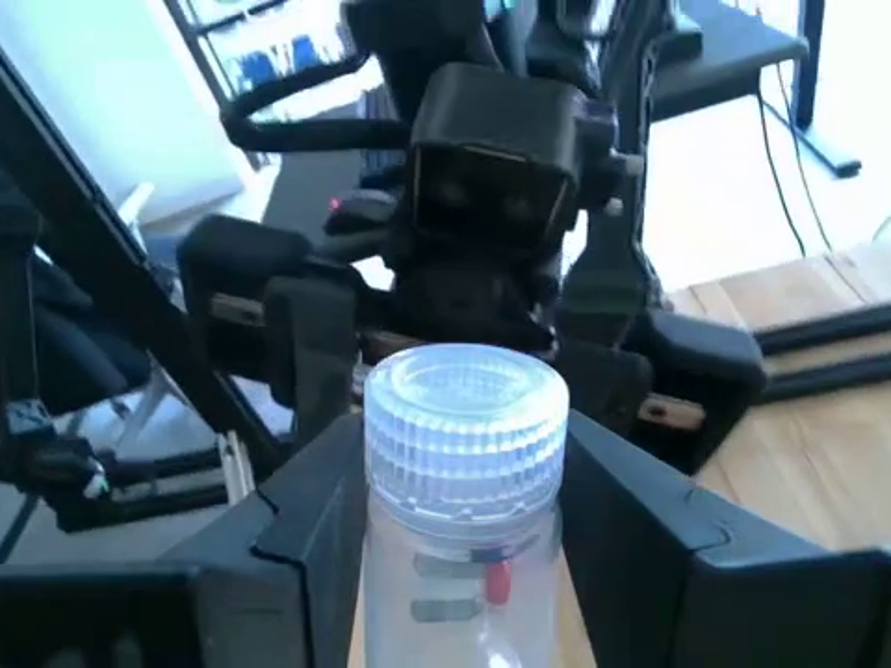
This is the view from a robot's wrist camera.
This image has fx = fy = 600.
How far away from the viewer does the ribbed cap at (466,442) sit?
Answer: 7.9 centimeters
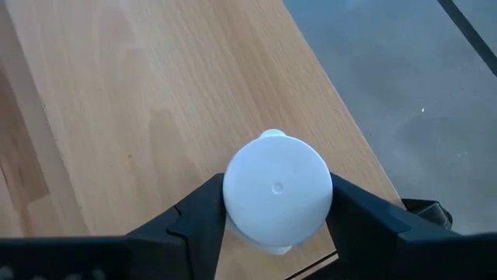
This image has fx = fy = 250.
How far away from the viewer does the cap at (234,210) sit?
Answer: 8.6 centimeters
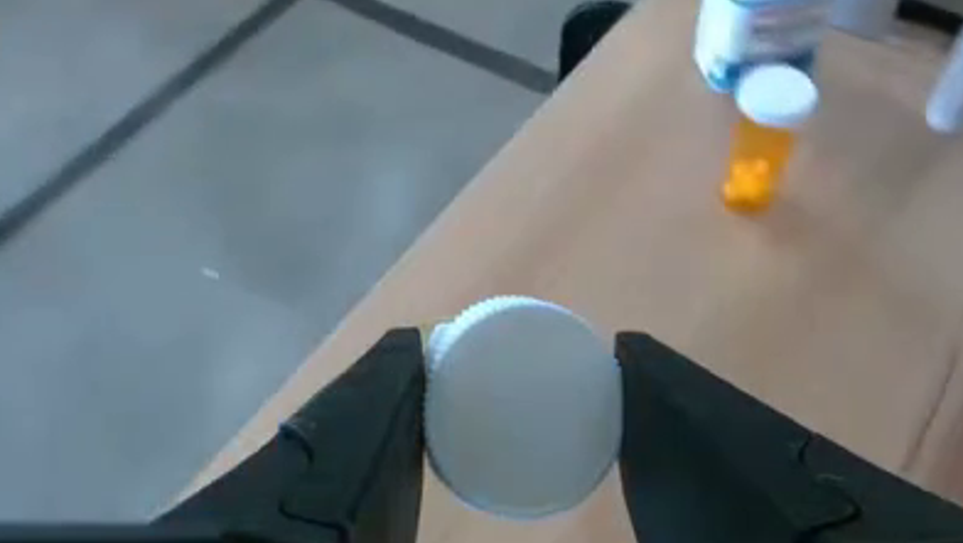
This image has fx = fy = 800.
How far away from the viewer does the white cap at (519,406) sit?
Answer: 9.1 centimeters
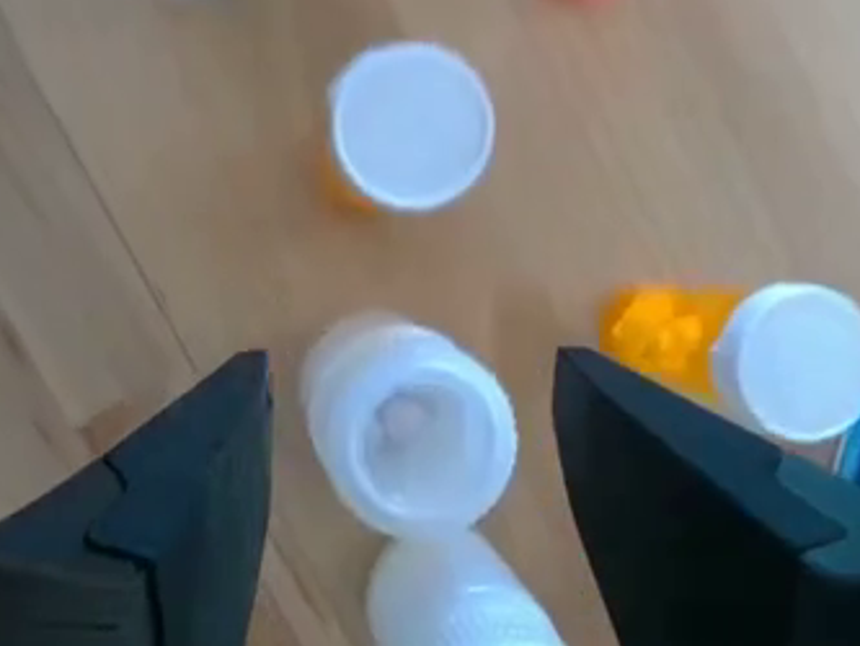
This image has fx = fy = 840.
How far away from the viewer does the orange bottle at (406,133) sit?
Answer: 13.0 centimeters
